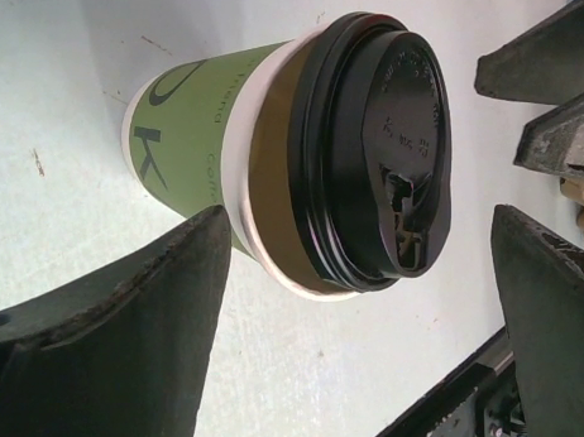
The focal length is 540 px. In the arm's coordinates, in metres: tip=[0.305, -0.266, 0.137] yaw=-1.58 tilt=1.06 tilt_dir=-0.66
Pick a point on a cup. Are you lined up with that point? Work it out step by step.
Cup: at (290, 131)
Where the gripper would land if it went straight down: (359, 216)
Error right in the image ≈ -0.018 m
Error up in the image ≈ 0.025 m
Image right, in the arm's axes = (cos(yaw), sin(yaw)) = (cos(-1.58), sin(-1.58)) = (-0.009, -1.000)
Image up, in the arm's axes = (-sin(yaw), cos(yaw)) = (1.000, -0.009)
Move = error right * image right + error up * image up = -0.018 * (-0.009, -1.000) + 0.025 * (1.000, -0.009) = (0.025, 0.018) m
Goal = tip + move = (0.305, -0.266) + (0.025, 0.018) = (0.330, -0.248) m
Length of the move = sqrt(0.025^2 + 0.018^2) = 0.031 m
Lined up (within 0.02 m)? 0.031 >= 0.02, so no
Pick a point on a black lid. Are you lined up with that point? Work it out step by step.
Black lid: at (368, 125)
Where the gripper would land if it went straight down: (359, 216)
Error right in the image ≈ -0.002 m
Error up in the image ≈ 0.026 m
Image right, in the arm's axes = (cos(yaw), sin(yaw)) = (cos(-1.58), sin(-1.58)) = (-0.009, -1.000)
Image up, in the arm's axes = (-sin(yaw), cos(yaw)) = (1.000, -0.009)
Move = error right * image right + error up * image up = -0.002 * (-0.009, -1.000) + 0.026 * (1.000, -0.009) = (0.026, 0.002) m
Goal = tip + move = (0.305, -0.266) + (0.026, 0.002) = (0.331, -0.264) m
Length of the move = sqrt(0.026^2 + 0.002^2) = 0.026 m
Lined up (within 0.02 m)? 0.026 >= 0.02, so no
